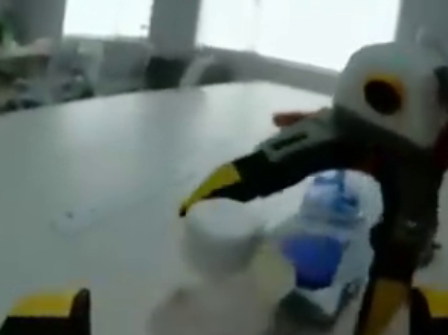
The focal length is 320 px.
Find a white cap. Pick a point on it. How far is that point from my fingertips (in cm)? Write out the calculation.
Where the fingertips would meet: pixel (241, 280), depth ≈ 12.4 cm
White cap: pixel (223, 229), depth ≈ 11.6 cm
Forward = object depth − fingertip depth = 11.6 − 12.4 = -0.8 cm
Right of the fingertips ≈ -0.6 cm
Down from the fingertips ≈ -2.4 cm
Distance = √(forward² + right² + down²) = √((-0.8)² + (-0.6)² + (-2.4)²) = 2.6 cm
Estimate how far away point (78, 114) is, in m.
0.83
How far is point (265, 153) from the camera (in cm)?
20.9
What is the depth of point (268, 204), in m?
0.52
